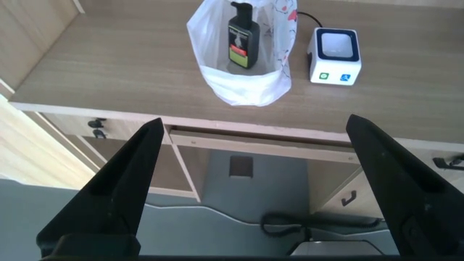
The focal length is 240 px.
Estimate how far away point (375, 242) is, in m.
1.01
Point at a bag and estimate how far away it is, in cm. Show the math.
Position in the image: (239, 86)
Edges: (193, 53), (290, 53)
Apparent size = 290 − 193 = 97 px
Real size ≈ 17.9 cm
Depth = focal length × real size ÷ apparent size = 240 × 17.9 ÷ 97 = 44.3 cm
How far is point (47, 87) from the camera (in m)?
0.50
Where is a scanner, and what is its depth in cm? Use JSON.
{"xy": [335, 56], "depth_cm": 48.6}
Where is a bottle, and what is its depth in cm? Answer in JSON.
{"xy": [241, 40], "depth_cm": 48.1}
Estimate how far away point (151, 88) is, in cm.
50.3
